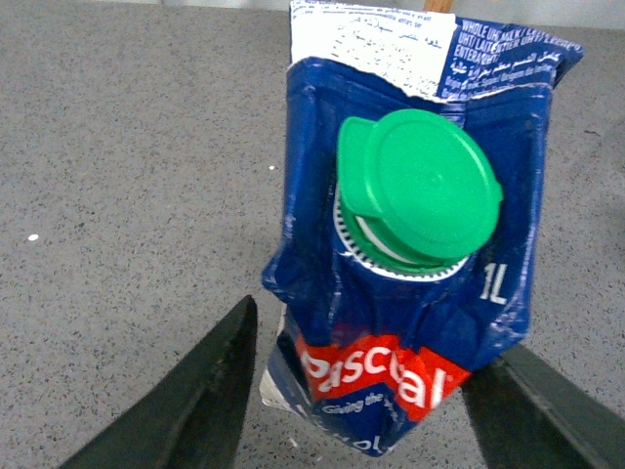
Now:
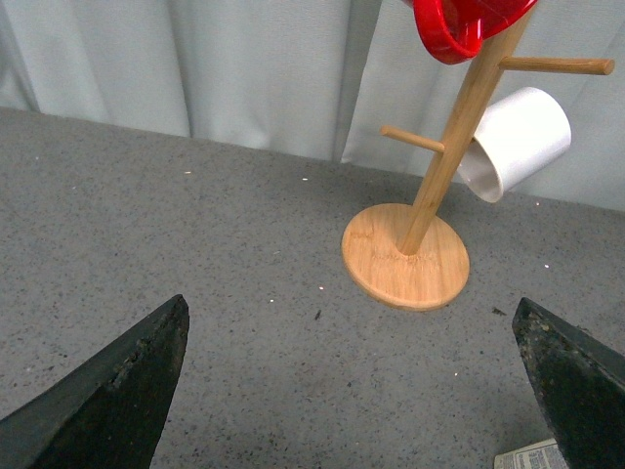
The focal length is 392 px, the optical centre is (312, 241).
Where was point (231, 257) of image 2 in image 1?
[240, 108]
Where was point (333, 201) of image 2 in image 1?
hidden
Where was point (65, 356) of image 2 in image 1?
[97, 211]
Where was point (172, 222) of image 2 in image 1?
[169, 84]
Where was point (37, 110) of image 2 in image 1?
out of view
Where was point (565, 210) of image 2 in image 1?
[562, 34]
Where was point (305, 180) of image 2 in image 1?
hidden
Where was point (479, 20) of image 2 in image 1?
out of view
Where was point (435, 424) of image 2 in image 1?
hidden
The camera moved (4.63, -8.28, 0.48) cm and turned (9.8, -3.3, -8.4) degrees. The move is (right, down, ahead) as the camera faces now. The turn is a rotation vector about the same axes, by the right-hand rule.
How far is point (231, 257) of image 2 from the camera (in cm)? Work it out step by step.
In image 1: (240, 108)
Lens distortion: small
With the camera's turn undone = (240, 108) rotated by (-9.8, 3.3, 8.4) degrees = (280, 173)
Disparity in y = 173 - 257 = -84 px
Pixels from centre = 173 - 241 = -68 px
Depth = (focal length · move down - pixels from centre · move ahead) / disparity = (392 · (-8.28) - (-68) · 0.48) / (-84) = (-3245.76 - (-32.64)) / (-84) = -3213.12 / (-84) = 38.3 cm
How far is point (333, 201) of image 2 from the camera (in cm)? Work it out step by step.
In image 1: hidden, so can't triangulate
Estimated depth ≈ 44.4 cm
